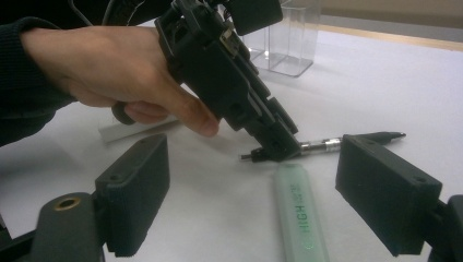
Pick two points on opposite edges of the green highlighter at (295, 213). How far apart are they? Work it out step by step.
Real span: about 2.3 cm
Edge pixels: (280, 216), (316, 211)
Span in the image = sqrt((316 - 280)^2 + (216 - 211)^2) = 36 px
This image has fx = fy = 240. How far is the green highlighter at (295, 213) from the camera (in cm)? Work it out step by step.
Depth = focal length * real span / span in the image = 240 * 2.3 / 36 = 15.3 cm
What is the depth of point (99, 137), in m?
0.260
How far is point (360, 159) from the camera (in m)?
0.084
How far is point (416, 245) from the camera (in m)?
0.068
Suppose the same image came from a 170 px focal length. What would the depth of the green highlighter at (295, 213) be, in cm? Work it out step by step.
Depth = focal length * real span / span in the image = 170 * 2.3 / 36 = 10.9 cm
